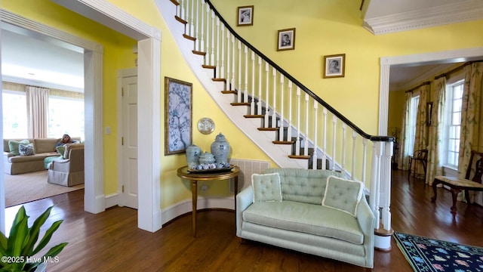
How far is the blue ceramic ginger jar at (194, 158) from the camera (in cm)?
274.6
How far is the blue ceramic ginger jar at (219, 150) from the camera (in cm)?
279.9
